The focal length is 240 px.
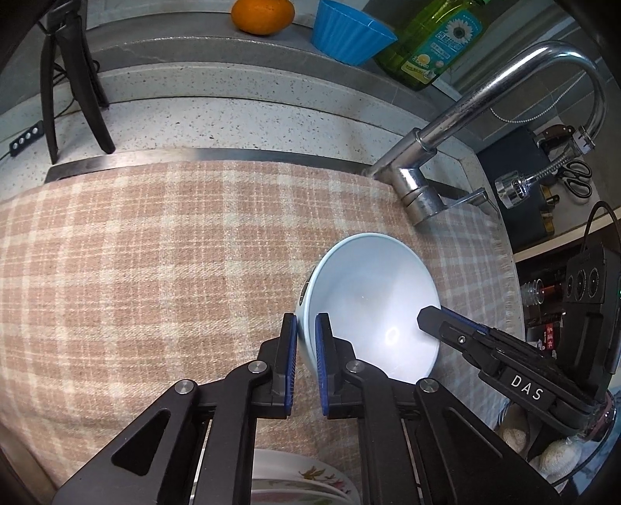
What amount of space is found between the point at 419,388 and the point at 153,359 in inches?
5.95

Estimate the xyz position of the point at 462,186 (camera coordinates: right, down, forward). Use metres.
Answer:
(0.332, -0.152, 0.415)

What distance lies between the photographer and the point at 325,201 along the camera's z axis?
0.701 feet

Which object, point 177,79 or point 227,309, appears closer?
point 227,309

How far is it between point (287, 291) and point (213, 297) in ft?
0.177

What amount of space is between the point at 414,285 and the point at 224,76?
0.979ft

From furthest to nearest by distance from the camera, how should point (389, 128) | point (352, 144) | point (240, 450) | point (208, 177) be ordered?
point (389, 128) > point (352, 144) > point (208, 177) > point (240, 450)

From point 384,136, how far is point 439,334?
0.331 metres

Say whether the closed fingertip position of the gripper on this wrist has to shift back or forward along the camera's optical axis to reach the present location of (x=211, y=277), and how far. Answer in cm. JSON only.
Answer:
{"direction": "forward", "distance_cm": 2.5}

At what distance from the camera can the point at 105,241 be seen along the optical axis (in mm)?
129

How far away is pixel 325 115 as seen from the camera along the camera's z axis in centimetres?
30.3

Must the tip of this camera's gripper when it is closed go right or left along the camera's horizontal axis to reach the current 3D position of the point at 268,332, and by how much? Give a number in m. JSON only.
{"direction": "left", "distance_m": 0.026}

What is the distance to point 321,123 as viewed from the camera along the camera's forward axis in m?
0.293

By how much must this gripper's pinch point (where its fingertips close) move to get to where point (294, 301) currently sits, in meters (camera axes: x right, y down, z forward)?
(-0.008, -0.003, 0.043)

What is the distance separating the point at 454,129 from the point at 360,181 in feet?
0.369

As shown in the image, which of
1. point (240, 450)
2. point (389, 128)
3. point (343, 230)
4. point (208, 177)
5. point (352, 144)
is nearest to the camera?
point (240, 450)

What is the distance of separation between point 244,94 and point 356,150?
0.555 ft

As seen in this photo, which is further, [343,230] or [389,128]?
[389,128]

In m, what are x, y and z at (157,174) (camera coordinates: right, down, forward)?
(-0.121, -0.068, 0.158)

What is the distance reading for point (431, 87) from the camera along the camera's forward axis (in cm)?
34.7

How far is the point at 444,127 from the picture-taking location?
0.170m

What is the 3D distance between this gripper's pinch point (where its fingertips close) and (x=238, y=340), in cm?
5.3

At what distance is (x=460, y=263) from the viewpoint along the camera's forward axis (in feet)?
0.922

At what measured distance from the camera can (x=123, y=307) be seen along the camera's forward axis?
12.4 cm

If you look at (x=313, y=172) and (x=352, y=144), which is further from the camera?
(x=352, y=144)

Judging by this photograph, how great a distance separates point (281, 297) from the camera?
6.71 inches

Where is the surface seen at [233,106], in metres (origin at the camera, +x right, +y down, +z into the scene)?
(-0.092, -0.190, 0.245)
